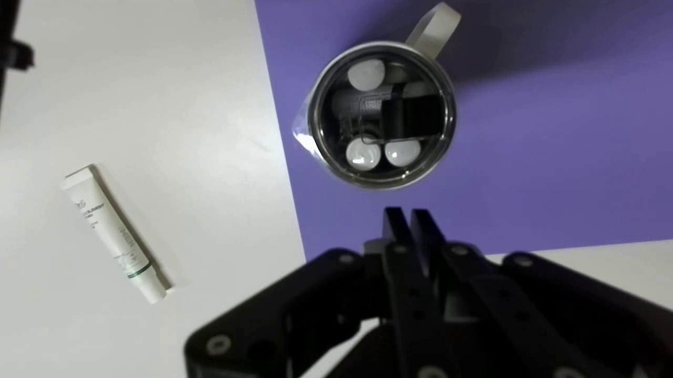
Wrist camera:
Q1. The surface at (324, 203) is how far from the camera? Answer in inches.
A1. 13.8 in.

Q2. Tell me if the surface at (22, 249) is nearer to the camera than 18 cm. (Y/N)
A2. N.

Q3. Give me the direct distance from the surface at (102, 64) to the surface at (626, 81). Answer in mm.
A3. 413 mm.

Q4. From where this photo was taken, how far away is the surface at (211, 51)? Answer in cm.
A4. 30.6 cm.

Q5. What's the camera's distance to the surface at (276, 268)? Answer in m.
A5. 0.380 m.

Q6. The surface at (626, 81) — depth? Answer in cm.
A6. 29.4 cm.

